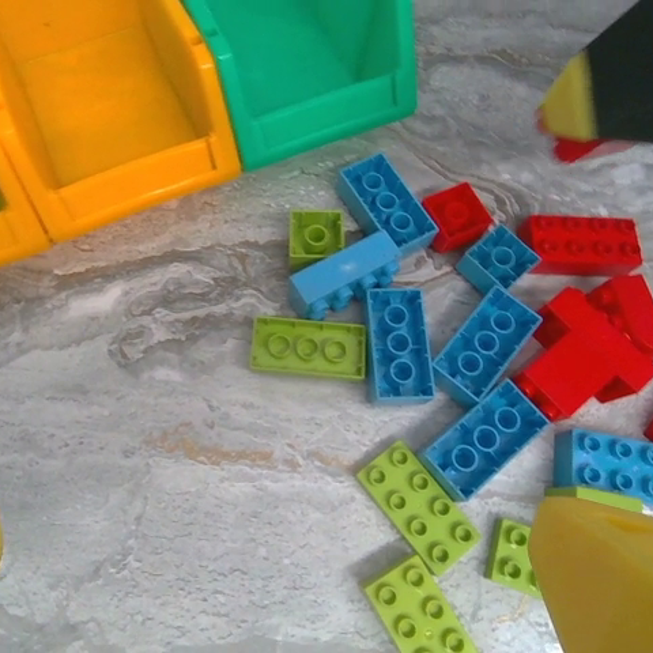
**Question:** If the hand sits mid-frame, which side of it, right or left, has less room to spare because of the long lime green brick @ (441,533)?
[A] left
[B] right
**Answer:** B

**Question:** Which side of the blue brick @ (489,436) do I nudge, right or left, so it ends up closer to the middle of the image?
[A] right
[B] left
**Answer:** A

